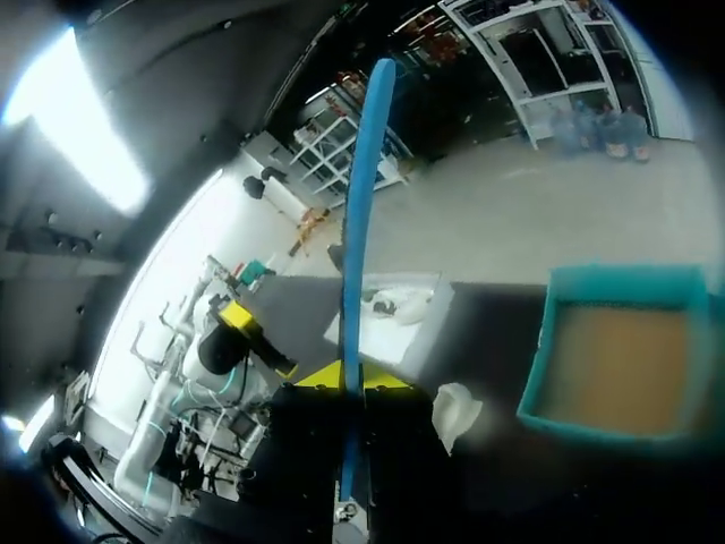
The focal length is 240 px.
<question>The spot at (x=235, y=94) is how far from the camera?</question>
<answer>around 282 cm</answer>
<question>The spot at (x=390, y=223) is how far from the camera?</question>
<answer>around 312 cm</answer>
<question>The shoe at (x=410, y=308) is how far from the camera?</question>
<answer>around 71 cm</answer>
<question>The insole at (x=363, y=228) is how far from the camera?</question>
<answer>around 8 cm</answer>
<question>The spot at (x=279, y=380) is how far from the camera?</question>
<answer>around 105 cm</answer>
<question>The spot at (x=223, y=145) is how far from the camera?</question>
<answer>around 401 cm</answer>
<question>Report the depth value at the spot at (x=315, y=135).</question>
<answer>around 376 cm</answer>
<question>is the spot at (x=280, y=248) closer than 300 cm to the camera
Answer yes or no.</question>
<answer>no</answer>
